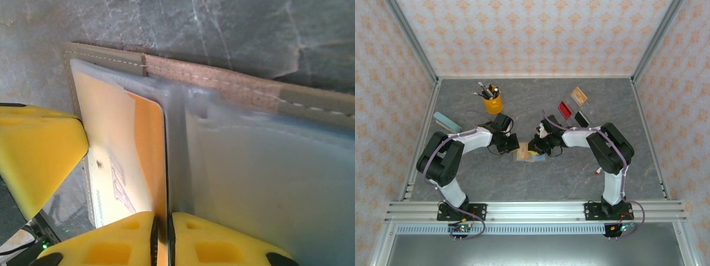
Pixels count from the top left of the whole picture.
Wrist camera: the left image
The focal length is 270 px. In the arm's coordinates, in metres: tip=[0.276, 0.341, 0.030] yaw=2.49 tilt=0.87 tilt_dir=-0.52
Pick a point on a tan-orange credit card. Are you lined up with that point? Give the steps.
Tan-orange credit card: at (146, 157)
Going straight down, the gripper lands at: (163, 222)
Gap right in the image: about -0.011 m
Gap up in the image: about 0.021 m
Image right, in the arm's axes = (cos(yaw), sin(yaw)) = (cos(2.49), sin(2.49)) = (-0.795, 0.606)
Image up, in the arm's axes = (-sin(yaw), cos(yaw)) = (-0.606, -0.795)
Move = gap right * image right + gap up * image up = -0.011 * (-0.795, 0.606) + 0.021 * (-0.606, -0.795) = (-0.004, -0.023) m
Target = tip + move = (0.276, 0.341) + (-0.004, -0.023) = (0.272, 0.318) m
Length of the move = sqrt((-0.004)^2 + (-0.023)^2) = 0.023 m
Lined up (within 0.02 m)? 0.023 >= 0.02, so no
